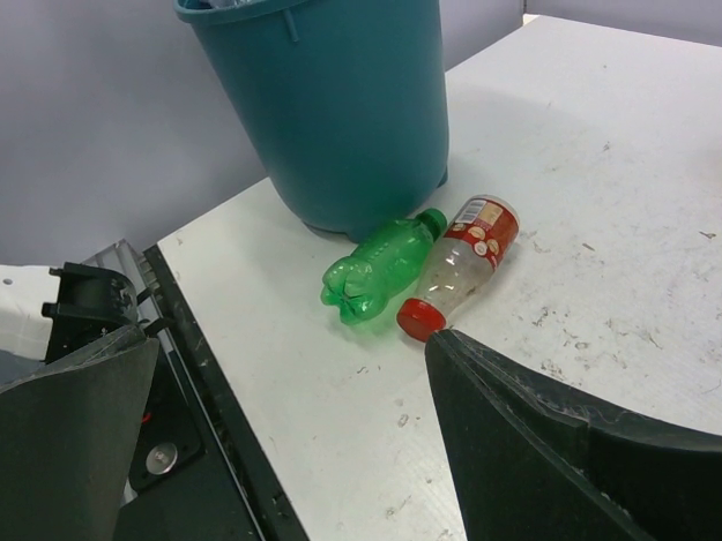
the teal bin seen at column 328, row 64 side relative to gripper (left/right) = right
the green bottle lateral displacement from the fingertips = right by 64 mm
the teal bin ahead of fingertips along the approach axis = 300 mm
end effector to the green bottle axial = 199 mm
